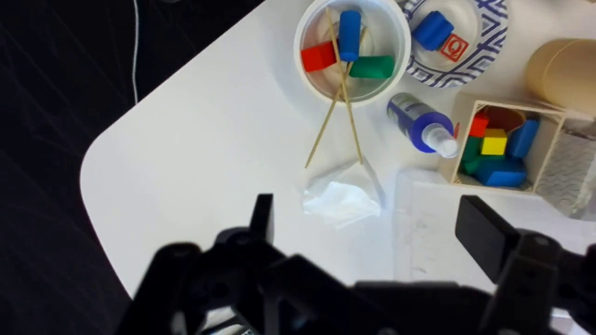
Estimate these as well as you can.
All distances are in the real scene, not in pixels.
Point x=218, y=63 from point x=438, y=195, distance?
=> 40.4 centimeters.
Distance of point x=306, y=200 relative to point x=40, y=302?
=> 177.3 centimeters.
Point x=383, y=228 is further than point x=218, y=63 by how much?
=> 10.8 centimeters.
Depth of point x=229, y=118 from the viewer?
=> 55.0 centimeters.
If you measured from the camera, how much farther would point x=108, y=114 be than point x=306, y=200?
=> 71.6 centimeters.
Estimate the real-world distance between point x=108, y=114 and point x=383, y=228.
=> 115.5 centimeters.
Which sits further from the lens, point x=438, y=195 or point x=40, y=302?
=> Point x=40, y=302.
